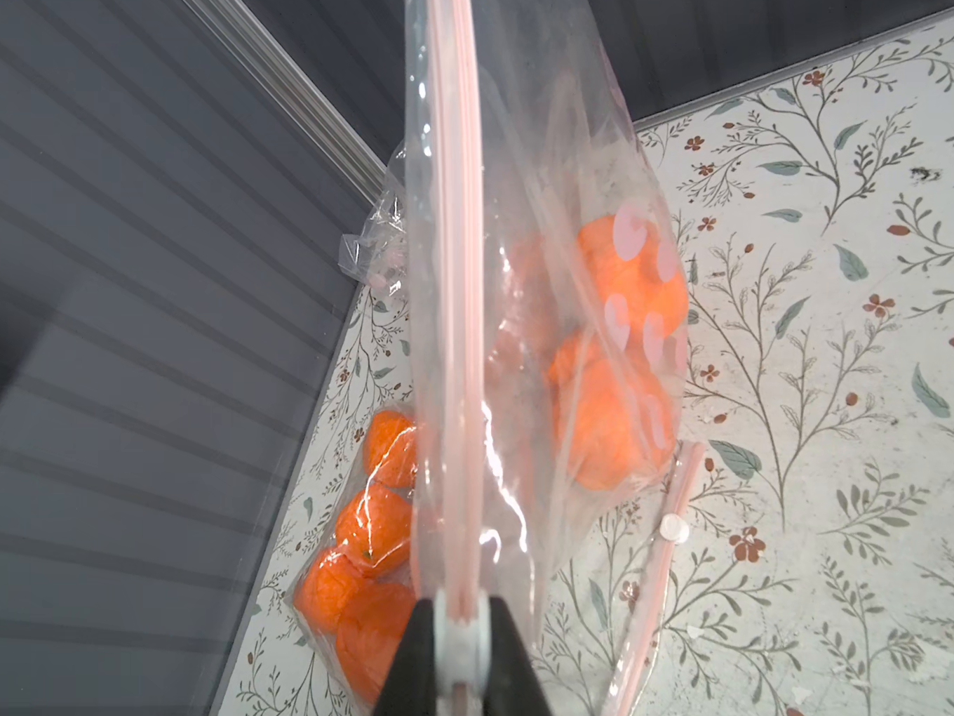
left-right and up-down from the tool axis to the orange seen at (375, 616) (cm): 5.7 to the left, 21.3 down
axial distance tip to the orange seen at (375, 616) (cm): 15.4
